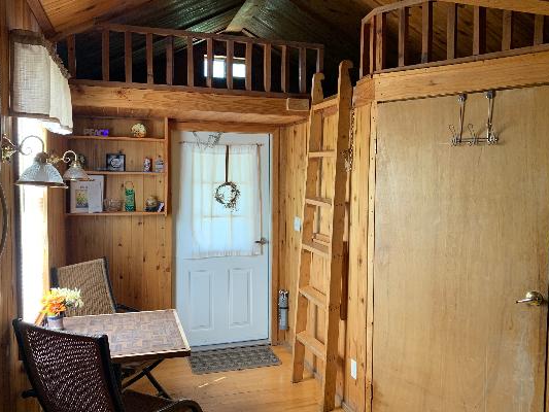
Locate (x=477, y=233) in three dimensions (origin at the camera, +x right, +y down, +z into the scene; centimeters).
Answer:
(107, 14, 259)

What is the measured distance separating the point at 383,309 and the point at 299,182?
1.54m

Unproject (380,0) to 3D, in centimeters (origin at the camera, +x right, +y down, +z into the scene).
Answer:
(72, -140, 334)

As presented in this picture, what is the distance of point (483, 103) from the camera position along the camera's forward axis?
2.54m

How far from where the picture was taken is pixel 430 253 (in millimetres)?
2784

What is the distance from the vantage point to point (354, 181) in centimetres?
326

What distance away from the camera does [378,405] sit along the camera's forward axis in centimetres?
303

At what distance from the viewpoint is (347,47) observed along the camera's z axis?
464 centimetres

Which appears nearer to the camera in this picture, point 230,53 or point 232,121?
point 230,53

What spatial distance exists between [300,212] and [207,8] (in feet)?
6.38

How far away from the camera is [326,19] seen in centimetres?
424

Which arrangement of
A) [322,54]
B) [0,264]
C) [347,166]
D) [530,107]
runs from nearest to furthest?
1. [0,264]
2. [530,107]
3. [347,166]
4. [322,54]

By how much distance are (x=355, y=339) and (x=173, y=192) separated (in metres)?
2.08

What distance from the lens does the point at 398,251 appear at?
9.59 feet

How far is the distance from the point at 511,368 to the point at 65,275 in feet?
9.20

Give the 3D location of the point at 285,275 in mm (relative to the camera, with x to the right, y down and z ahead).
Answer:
(105, 647, 4560)

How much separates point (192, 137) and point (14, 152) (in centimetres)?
251

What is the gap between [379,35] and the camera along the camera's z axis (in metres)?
2.92

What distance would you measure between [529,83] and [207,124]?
8.86 feet

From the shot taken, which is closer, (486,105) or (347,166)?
(486,105)

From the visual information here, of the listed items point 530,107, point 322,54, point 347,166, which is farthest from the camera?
point 322,54

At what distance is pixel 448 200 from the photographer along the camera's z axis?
270cm

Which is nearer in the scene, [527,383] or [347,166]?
[527,383]
